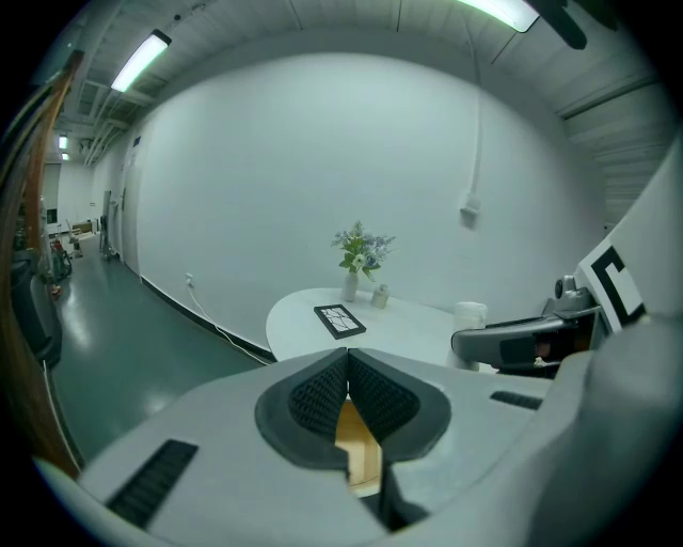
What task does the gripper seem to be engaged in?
The gripper appears to be positioned for handling items on or near the white tabletop.

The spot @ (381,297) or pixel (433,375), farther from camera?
the spot @ (381,297)

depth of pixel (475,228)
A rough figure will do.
71 centimetres

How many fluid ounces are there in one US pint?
16 fluid ounces

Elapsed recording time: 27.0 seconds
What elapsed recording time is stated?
27.0 seconds

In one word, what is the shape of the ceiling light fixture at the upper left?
Rectangular

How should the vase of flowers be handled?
It should be grasped gently by the body of the vase and kept upright, without crushing the blooms.

